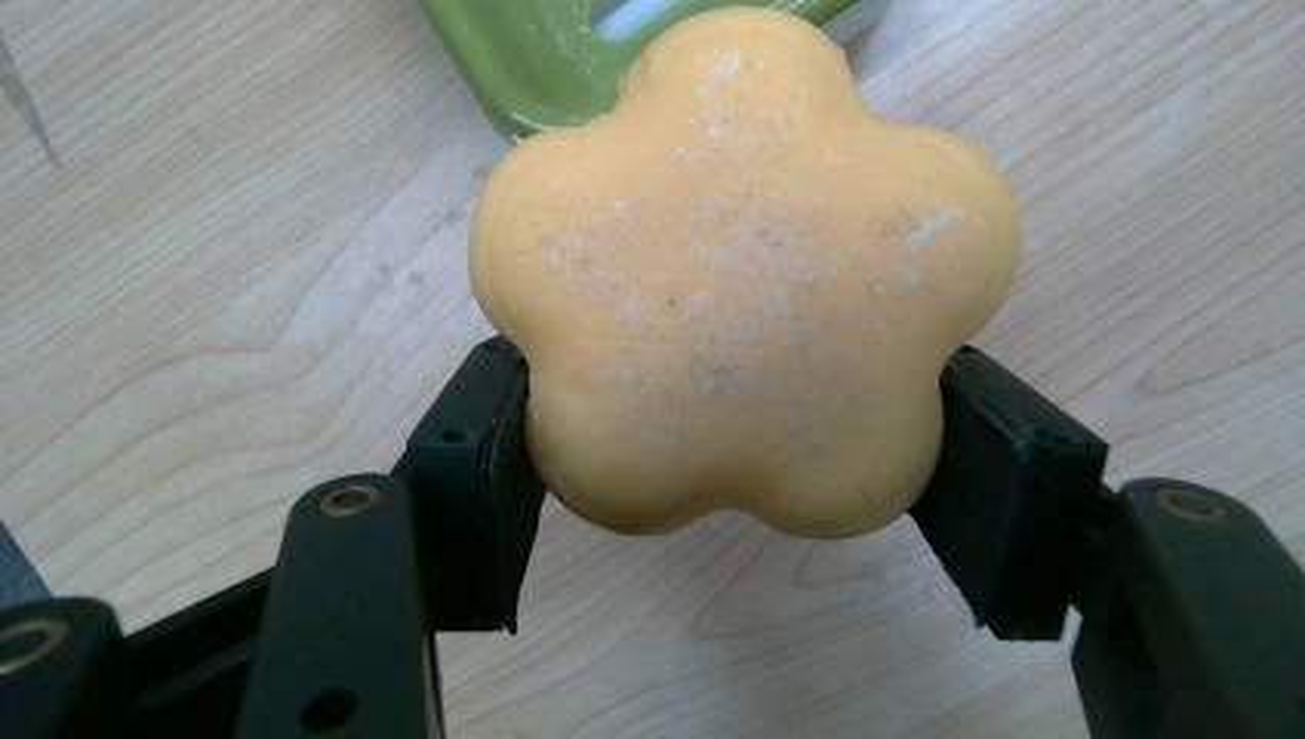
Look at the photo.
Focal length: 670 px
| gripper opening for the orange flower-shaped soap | 0.063 m |
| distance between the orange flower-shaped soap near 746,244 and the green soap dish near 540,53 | 0.092 m |
